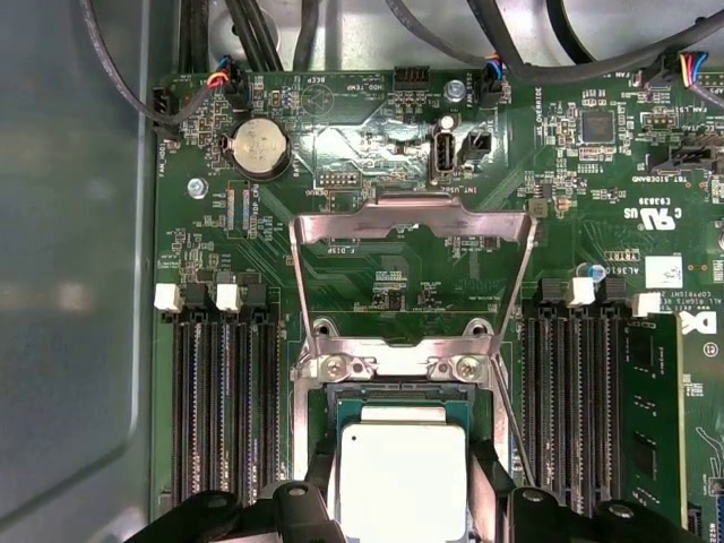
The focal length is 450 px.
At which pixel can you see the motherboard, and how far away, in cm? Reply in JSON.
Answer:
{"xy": [373, 137], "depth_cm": 16.4}

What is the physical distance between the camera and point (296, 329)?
6.37 inches

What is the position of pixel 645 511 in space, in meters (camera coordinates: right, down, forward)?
(0.060, 0.049, 0.093)

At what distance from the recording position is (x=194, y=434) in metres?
0.16

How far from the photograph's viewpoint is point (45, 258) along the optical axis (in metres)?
0.11

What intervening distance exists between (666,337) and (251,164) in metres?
0.14

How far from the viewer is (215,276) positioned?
0.537ft

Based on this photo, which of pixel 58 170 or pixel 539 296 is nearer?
pixel 58 170

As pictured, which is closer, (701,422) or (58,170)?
(58,170)

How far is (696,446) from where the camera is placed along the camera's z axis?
0.514 feet

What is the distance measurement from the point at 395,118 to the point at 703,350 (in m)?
0.14

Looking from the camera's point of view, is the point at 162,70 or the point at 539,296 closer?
the point at 539,296

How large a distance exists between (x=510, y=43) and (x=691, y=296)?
0.11 m

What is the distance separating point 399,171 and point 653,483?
0.13m

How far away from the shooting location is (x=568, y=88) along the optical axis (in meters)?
0.16

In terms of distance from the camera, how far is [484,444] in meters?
0.15

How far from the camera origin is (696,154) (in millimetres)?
152

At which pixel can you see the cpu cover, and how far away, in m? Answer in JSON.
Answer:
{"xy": [412, 215], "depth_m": 0.155}

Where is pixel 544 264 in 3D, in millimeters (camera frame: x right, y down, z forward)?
(66, -6, 160)
